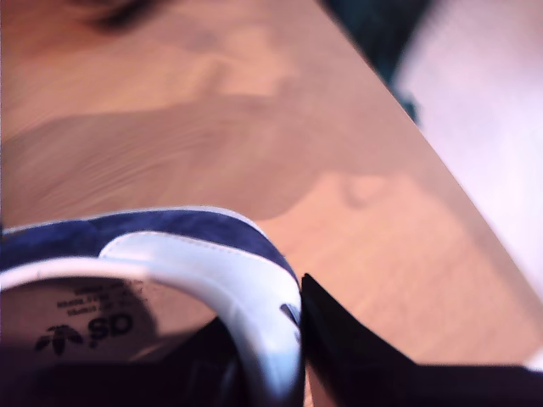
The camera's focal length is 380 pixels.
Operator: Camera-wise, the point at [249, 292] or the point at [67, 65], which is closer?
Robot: The point at [249, 292]
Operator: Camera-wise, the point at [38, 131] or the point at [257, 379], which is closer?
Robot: The point at [257, 379]
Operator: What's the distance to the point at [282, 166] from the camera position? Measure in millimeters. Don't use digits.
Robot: Three hundred twelve millimetres
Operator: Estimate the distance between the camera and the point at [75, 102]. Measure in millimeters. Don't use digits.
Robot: Three hundred fourteen millimetres
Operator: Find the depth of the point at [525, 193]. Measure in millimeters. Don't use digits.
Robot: Three hundred seventeen millimetres
